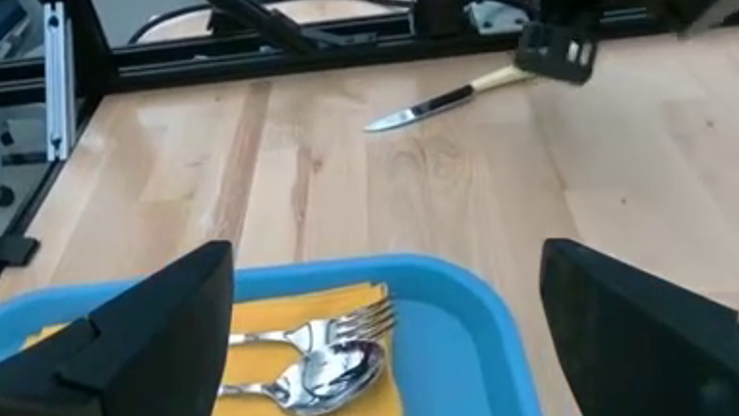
point x=513, y=233 vs point x=325, y=370 closest: Point x=325, y=370
real distance point x=710, y=337 to point x=513, y=233: 14.3 in
camera-to-point x=29, y=355 distance: 2.5 in
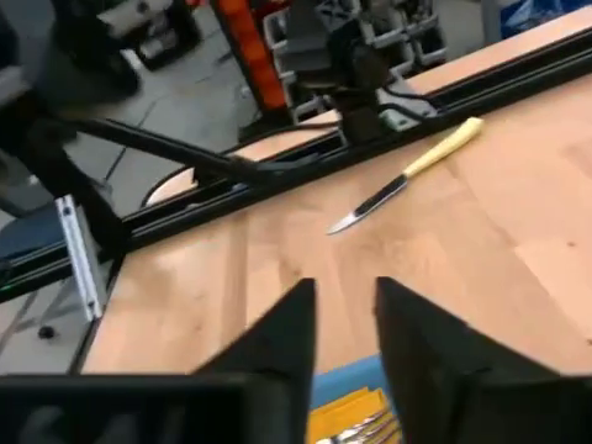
real distance point x=40, y=154 to point x=106, y=287: 6.7 in
camera-to-point x=40, y=154 distance: 17.8 in
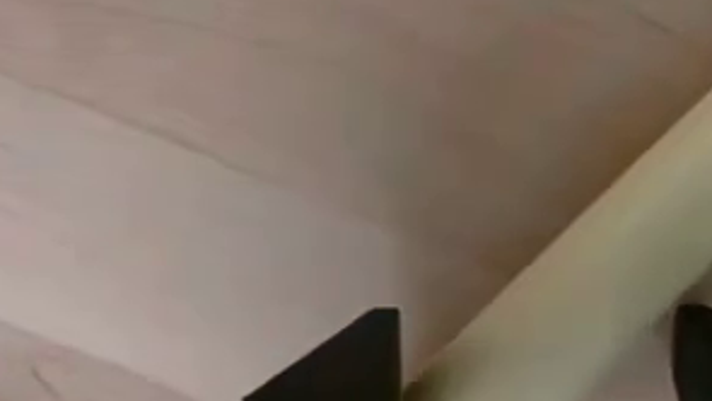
real distance point x=493, y=324 to point x=61, y=201: 2.6 in
camera-to-point x=602, y=37 distance: 3.3 in
